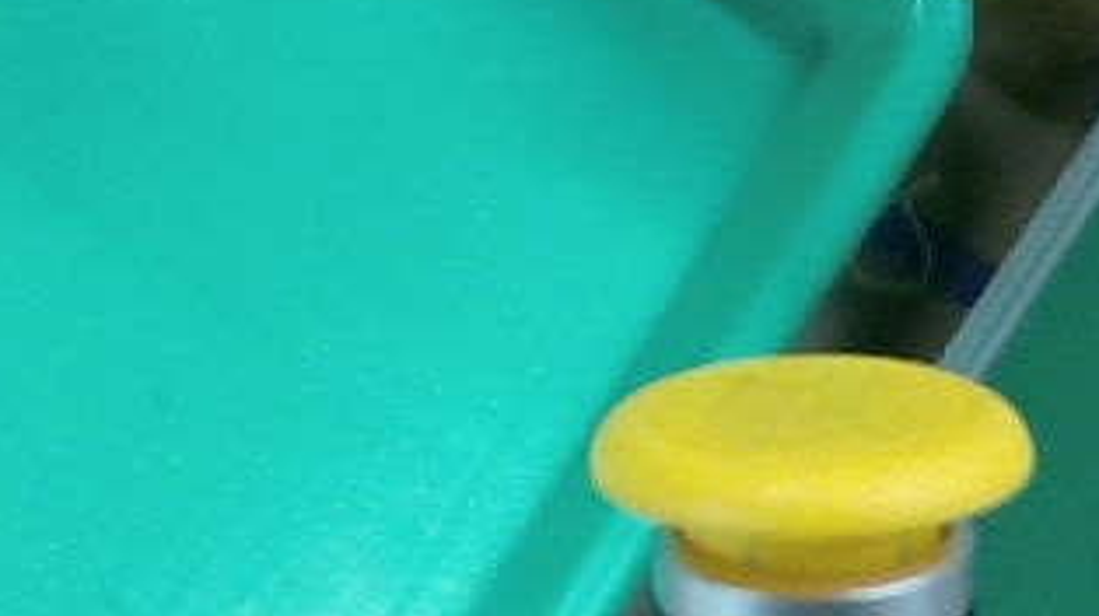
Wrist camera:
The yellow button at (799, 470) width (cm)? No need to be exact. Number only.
4
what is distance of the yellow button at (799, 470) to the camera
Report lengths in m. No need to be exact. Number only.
0.13
